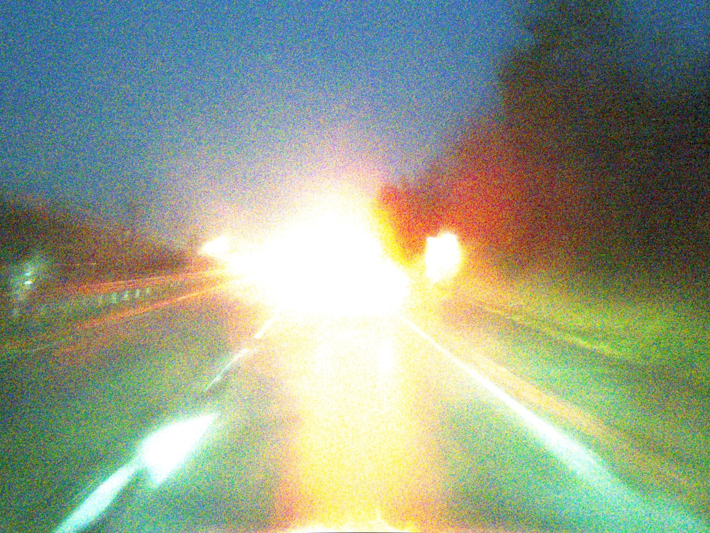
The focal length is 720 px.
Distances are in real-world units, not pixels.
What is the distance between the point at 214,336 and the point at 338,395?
263 inches

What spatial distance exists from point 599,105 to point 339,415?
66.2 feet

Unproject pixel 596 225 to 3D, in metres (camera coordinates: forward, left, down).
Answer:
(23.59, -7.97, -1.29)

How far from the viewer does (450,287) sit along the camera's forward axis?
1573 inches

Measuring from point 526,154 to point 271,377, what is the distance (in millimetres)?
23942

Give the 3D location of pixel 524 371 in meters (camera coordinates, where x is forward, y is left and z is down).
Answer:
(9.26, -2.19, 1.29)

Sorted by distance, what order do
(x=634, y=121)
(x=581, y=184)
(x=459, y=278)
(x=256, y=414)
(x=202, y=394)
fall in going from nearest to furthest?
(x=256, y=414), (x=202, y=394), (x=634, y=121), (x=581, y=184), (x=459, y=278)

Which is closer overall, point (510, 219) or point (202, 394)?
point (202, 394)

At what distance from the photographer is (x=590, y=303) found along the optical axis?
17.9 m

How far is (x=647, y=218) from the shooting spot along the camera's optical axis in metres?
20.2

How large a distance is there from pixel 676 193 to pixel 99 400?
1635 centimetres

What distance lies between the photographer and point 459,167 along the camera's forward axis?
1564 inches

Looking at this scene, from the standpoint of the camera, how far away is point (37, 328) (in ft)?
44.9

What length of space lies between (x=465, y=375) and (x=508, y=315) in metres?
11.3

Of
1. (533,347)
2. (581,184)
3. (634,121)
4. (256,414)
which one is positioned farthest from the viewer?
(581,184)

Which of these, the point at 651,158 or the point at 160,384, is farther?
the point at 651,158

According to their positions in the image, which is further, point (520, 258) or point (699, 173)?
point (520, 258)

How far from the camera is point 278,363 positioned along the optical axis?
33.6ft

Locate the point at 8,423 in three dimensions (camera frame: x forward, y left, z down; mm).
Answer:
(6706, 3220, 1388)

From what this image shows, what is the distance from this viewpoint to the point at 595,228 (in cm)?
2357

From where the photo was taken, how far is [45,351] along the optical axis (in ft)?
38.2

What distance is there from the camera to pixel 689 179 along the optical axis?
18.5 m

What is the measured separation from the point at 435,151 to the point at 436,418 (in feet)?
111
